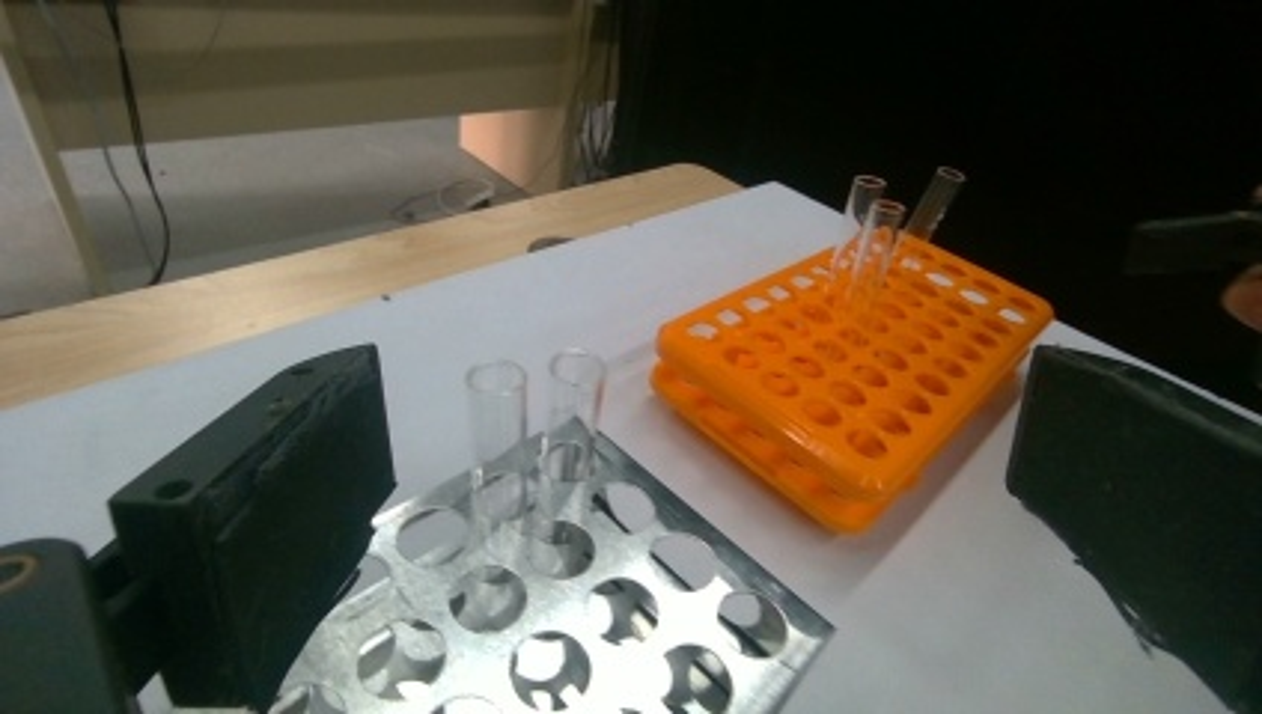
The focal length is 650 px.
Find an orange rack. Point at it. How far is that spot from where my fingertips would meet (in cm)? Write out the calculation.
Where the fingertips would meet: at (687, 368), depth ~ 11.2 cm
Orange rack: at (828, 394), depth ~ 28.7 cm
Forward = object depth - fingertip depth = 28.7 - 11.2 = 17.5 cm
Right of the fingertips ~ 7.8 cm
Down from the fingertips ~ 1.4 cm
Straight-line distance = sqrt(forward**2 + right**2 + down**2) = sqrt(17.5**2 + 7.8**2 + 1.4**2) = 19.2 cm
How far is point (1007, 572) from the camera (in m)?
0.29
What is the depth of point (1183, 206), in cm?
86.5
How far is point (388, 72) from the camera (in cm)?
145.6
